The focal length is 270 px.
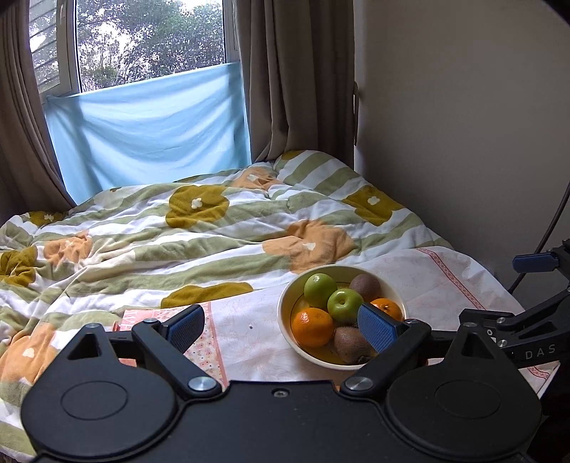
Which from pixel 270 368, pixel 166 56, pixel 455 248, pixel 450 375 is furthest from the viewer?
pixel 166 56

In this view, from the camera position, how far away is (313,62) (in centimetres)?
111.4

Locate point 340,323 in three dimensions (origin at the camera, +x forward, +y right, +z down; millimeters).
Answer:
(359, 83, 107)

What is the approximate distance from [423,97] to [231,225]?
0.959 metres

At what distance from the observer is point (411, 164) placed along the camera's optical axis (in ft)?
3.583

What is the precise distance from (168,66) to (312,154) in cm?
105.9

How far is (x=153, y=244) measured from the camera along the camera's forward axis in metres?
0.840

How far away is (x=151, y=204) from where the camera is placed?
1.018 m

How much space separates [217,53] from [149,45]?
43.2 cm

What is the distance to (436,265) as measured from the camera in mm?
485

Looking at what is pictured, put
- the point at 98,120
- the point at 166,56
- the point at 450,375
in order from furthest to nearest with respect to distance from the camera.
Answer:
the point at 166,56, the point at 98,120, the point at 450,375

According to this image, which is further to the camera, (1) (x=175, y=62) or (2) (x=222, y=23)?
(1) (x=175, y=62)

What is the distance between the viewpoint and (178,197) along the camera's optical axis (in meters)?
1.013

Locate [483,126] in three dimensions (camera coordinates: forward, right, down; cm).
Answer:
(66.9, 71.8, -43.0)

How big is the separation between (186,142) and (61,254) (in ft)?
3.005

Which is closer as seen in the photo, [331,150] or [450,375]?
[450,375]

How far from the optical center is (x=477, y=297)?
41.2 cm

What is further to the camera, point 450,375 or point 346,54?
point 346,54

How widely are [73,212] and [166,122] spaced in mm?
712

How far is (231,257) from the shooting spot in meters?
0.784

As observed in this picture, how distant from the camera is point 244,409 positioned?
0.054 metres

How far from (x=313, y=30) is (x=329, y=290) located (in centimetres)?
132.0

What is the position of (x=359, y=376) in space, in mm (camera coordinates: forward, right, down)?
(65, 22, 36)
